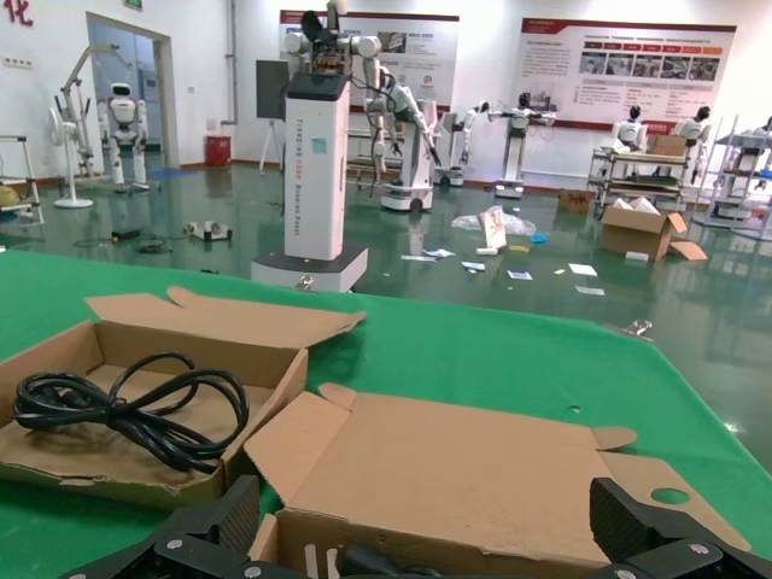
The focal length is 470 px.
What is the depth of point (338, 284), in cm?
253.7
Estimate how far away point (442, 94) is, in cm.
683.0
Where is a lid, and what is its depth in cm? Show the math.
Pixel: (247, 322)
Edge pixels: (88, 299), (343, 332)
Apparent size = sqrt((343 - 88)**2 + (332 - 299)**2) = 257 px
True size ~ 30.6 cm
Distance from the camera = focal length * true size / apparent size = 470 * 30.6 / 257 = 56.0 cm
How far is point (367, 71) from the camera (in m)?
2.636
